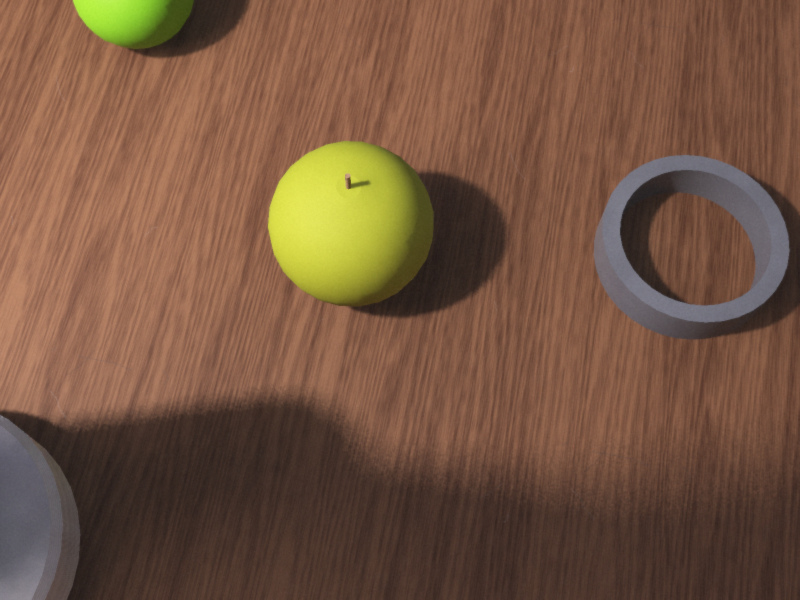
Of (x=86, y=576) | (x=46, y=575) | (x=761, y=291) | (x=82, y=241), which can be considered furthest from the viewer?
(x=82, y=241)

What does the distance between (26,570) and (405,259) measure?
21.4 centimetres

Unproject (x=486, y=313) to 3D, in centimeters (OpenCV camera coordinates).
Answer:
(4.4, 0.7, 51.6)

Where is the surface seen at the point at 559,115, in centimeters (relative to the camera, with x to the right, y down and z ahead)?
(8.9, -10.3, 56.2)

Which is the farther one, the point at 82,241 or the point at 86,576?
the point at 82,241

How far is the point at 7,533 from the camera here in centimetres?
43.6

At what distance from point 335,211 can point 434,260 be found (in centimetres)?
8.8

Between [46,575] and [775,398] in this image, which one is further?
[775,398]

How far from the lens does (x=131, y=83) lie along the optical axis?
0.568 m

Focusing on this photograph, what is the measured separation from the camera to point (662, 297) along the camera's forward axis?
0.494 m

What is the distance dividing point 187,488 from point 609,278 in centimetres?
23.2

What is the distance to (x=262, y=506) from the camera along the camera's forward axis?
477mm

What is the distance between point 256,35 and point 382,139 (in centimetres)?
10.1

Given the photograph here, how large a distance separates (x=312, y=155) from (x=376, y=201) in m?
0.043

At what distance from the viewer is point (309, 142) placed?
1.817 ft

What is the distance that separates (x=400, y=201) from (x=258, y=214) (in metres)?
0.105

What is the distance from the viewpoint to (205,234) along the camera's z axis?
532 millimetres

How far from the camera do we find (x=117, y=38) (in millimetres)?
546

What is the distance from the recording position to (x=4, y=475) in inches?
17.56

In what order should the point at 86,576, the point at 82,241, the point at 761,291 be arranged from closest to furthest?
the point at 86,576 → the point at 761,291 → the point at 82,241

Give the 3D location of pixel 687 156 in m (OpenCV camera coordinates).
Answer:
(0.150, -0.075, 0.525)

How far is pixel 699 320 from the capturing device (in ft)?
1.605

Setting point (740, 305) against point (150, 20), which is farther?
point (150, 20)
